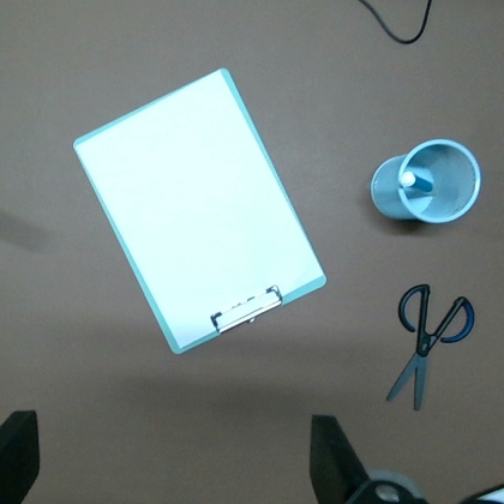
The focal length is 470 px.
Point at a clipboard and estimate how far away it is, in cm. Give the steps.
Pixel: (180, 171)
Edge pixels: (148, 104), (252, 319)
Span in the image = sqrt((252 - 148)^2 + (319 - 104)^2) = 239 px
Physical span ≈ 30.7 cm
Depth = focal length * physical span / span in the image = 470 * 30.7 / 239 = 60.4 cm
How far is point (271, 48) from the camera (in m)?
0.593
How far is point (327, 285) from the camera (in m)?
0.601
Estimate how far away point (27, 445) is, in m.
0.142
